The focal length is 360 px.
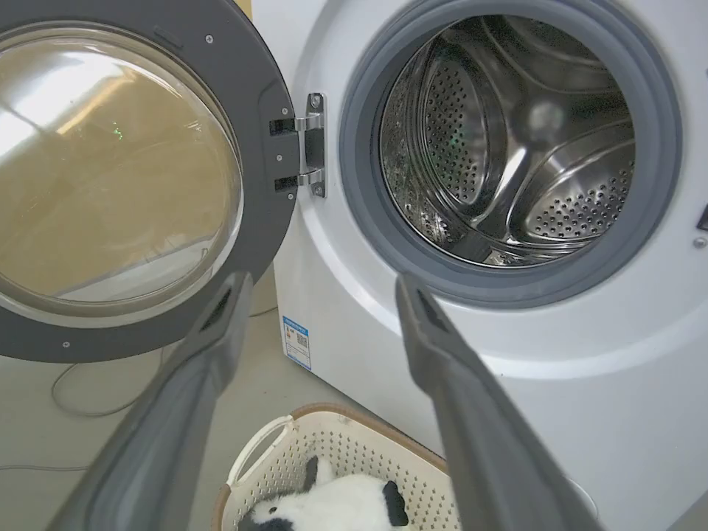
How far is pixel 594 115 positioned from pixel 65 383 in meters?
1.133

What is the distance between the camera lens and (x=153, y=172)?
0.359 metres

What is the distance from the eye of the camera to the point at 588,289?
379mm

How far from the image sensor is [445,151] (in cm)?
79.4

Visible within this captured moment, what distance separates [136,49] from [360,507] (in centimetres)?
55.2

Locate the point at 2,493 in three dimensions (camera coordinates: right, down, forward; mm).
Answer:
(-566, 372, 502)

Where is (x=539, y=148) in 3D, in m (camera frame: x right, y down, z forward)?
(0.335, -0.212, 0.683)

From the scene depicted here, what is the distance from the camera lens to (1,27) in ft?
0.850

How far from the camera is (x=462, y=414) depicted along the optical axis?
0.230ft

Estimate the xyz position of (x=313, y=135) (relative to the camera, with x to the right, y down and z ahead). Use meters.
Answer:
(-0.054, -0.175, 0.480)

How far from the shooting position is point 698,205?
0.300m

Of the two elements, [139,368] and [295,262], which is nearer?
[295,262]

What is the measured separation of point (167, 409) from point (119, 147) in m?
0.364

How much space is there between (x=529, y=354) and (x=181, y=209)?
43.3 centimetres

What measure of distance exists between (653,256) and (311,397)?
1.909ft

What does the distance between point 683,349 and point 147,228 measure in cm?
52.9

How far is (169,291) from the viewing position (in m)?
0.417

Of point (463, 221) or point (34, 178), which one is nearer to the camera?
point (34, 178)

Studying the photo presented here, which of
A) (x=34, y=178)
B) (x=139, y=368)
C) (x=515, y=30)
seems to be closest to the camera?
(x=34, y=178)

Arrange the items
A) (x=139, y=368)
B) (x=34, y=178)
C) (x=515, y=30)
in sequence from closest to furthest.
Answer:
(x=34, y=178)
(x=515, y=30)
(x=139, y=368)

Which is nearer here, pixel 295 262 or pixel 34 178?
pixel 34 178

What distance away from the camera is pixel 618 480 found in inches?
16.55

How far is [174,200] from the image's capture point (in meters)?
0.382
